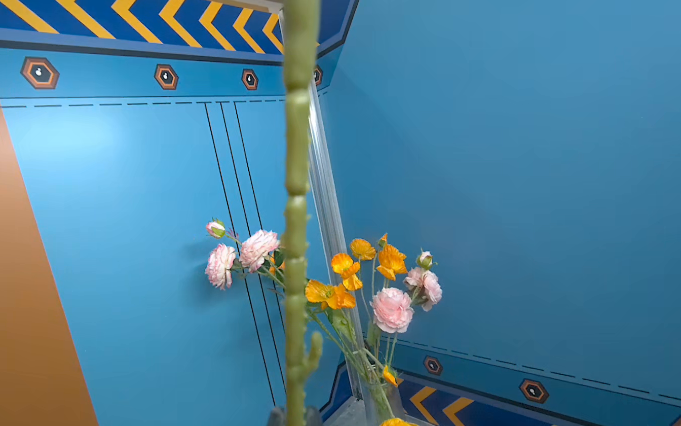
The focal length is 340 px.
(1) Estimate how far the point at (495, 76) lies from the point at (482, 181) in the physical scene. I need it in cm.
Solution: 16.5 cm
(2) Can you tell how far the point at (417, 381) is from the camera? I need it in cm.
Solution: 84.5 cm
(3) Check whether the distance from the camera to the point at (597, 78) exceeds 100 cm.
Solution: nope
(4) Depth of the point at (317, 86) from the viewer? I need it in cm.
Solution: 85.0 cm
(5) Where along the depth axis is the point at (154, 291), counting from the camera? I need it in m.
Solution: 0.559 m
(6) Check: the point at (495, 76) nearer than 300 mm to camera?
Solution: nope
